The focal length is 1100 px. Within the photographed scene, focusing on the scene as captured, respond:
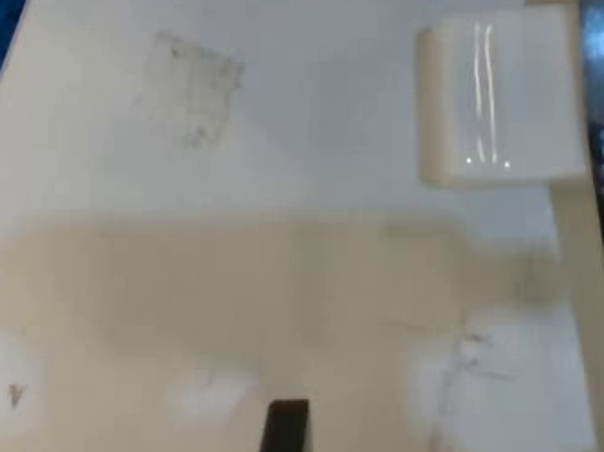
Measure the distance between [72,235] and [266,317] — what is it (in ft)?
0.140

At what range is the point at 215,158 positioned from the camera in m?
0.221

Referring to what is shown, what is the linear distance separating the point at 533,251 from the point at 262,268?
0.053 metres

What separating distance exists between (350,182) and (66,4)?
0.223 feet

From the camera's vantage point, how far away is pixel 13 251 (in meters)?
0.226

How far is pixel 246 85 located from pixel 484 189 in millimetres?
51

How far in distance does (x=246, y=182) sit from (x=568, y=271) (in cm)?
6.5

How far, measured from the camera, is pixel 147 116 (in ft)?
0.732

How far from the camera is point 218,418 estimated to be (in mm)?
218

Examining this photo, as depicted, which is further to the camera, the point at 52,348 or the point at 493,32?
the point at 52,348

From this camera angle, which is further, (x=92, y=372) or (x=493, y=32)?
(x=92, y=372)

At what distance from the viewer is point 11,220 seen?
22.6cm

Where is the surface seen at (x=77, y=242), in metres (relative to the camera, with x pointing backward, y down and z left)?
(-0.224, 0.003, 0.045)

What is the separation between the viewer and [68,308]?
0.224 m

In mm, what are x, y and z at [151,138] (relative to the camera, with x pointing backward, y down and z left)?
(-223, -18, 30)

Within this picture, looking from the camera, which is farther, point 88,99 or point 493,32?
point 88,99

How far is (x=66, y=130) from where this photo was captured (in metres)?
0.225

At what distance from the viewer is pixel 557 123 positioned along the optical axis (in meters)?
0.197

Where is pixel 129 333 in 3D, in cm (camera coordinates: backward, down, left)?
(-22.2, 2.2, 3.4)

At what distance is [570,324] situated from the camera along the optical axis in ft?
0.686
